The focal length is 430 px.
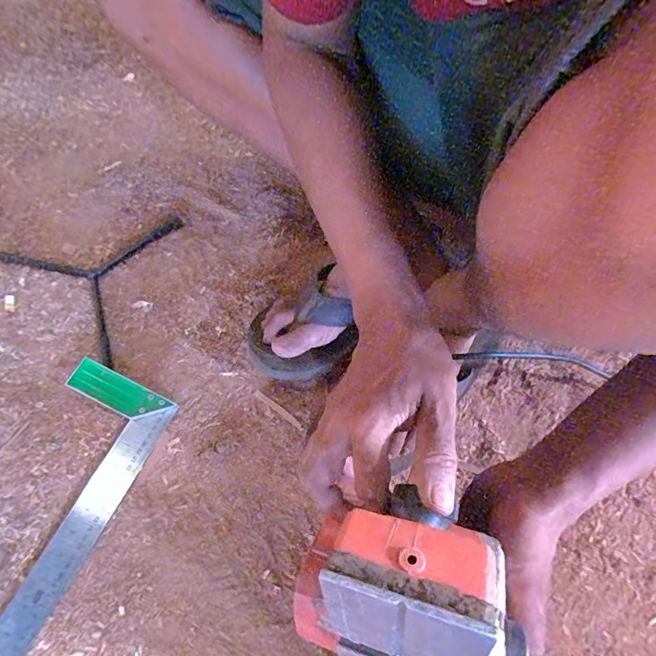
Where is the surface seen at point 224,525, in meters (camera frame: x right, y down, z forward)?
(-0.110, 0.208, 0.431)

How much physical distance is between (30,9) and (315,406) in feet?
3.39

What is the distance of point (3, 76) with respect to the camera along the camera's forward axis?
30.94 inches

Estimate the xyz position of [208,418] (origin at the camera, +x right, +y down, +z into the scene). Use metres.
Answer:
(-0.140, 0.106, 0.483)

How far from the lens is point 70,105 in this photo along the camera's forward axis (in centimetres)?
76.1

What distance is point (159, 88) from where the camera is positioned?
0.77 metres

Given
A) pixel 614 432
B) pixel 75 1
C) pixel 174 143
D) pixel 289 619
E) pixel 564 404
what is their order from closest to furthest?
pixel 614 432 → pixel 289 619 → pixel 564 404 → pixel 174 143 → pixel 75 1

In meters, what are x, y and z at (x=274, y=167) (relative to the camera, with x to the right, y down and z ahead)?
(-0.085, -0.240, 0.677)

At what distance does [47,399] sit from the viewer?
0.49 metres

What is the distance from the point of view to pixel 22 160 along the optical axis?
686 millimetres

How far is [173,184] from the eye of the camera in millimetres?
668

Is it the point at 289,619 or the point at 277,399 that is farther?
the point at 277,399

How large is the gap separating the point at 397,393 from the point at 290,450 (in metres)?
0.25

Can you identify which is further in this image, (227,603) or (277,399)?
(277,399)

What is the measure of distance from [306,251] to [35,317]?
366 mm

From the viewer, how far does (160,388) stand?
1.635ft

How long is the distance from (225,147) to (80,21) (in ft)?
1.60

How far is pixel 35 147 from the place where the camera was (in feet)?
2.30

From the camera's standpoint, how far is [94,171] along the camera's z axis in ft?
2.21

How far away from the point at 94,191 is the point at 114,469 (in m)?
0.44

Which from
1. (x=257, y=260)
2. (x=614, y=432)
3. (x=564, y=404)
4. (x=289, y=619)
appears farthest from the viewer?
(x=257, y=260)

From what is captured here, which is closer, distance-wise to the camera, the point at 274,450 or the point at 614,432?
the point at 614,432

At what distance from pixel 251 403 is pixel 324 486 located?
241mm
